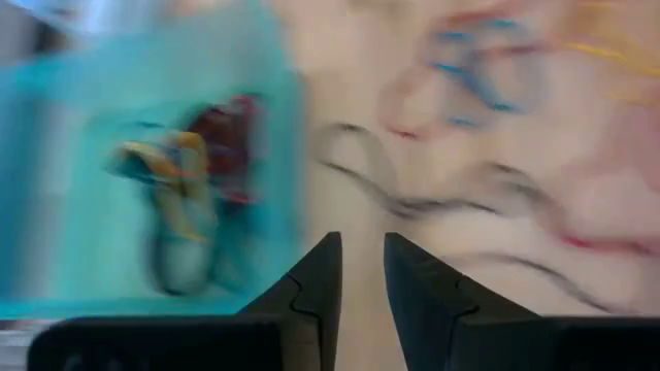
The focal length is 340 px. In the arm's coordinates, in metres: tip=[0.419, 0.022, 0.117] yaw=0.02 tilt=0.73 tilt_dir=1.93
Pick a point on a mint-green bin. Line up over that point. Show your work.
Mint-green bin: at (138, 78)
Where the gripper would land: (399, 273)
Offset right in the image ≈ -0.217 m
Offset up in the image ≈ 0.173 m
Image right, in the arm's axes = (cos(yaw), sin(yaw)) = (cos(0.02), sin(0.02)) = (1.000, 0.020)
Image up, in the arm's axes = (-sin(yaw), cos(yaw)) = (-0.020, 1.000)
Move = offset right · image right + offset up · image up = -0.217 · (1.000, 0.020) + 0.173 · (-0.020, 1.000) = (-0.220, 0.169) m
Goal = tip + move = (0.419, 0.022) + (-0.220, 0.169) = (0.199, 0.191) m
Distance to move = √((-0.220)² + 0.169²) = 0.277 m
Lined up to begin with (within 0.02 m)? 0.277 ≥ 0.02, so no
